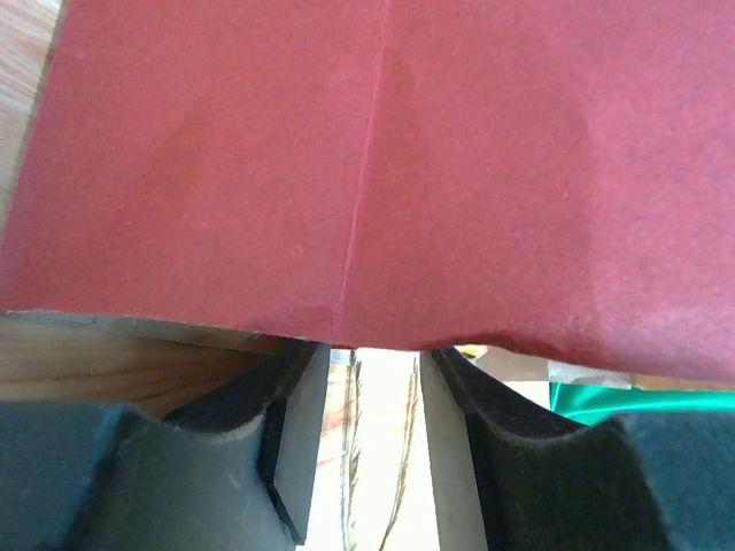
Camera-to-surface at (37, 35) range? roughly 7.7cm
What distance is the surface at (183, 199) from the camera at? roughly 6.4cm
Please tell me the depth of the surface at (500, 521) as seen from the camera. roughly 6.2cm
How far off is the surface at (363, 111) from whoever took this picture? roughly 6.1cm
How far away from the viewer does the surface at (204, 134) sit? roughly 6.7cm
